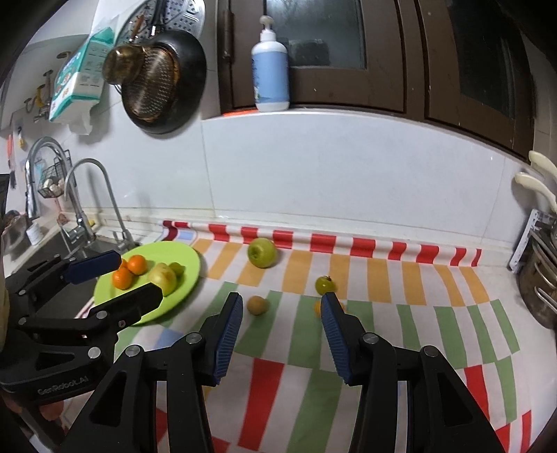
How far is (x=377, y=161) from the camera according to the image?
30.4 centimetres

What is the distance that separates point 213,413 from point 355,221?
0.361 metres

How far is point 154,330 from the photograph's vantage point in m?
0.247

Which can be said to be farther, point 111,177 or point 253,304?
point 111,177

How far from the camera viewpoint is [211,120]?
0.327 m

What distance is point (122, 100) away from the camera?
0.284 meters

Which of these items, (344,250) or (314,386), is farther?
(344,250)

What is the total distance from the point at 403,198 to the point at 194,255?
387mm

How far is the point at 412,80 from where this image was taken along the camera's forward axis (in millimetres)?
255

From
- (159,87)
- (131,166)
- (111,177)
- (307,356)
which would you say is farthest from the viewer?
(111,177)

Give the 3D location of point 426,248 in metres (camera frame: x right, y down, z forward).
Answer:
(0.267, 0.017, 0.331)

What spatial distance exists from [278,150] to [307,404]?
0.358 m

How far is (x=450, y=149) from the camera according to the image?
0.251 meters

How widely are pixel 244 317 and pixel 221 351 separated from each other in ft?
0.697

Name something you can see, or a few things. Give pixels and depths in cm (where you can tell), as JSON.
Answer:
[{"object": "small green fruit", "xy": [325, 285], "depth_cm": 29.5}, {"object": "orange fruit", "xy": [317, 308]}]

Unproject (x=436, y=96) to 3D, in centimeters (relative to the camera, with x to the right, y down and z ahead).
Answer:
(29.0, -26.8, 25.3)

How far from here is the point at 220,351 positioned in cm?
7.4

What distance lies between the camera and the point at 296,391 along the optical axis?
0.613 feet
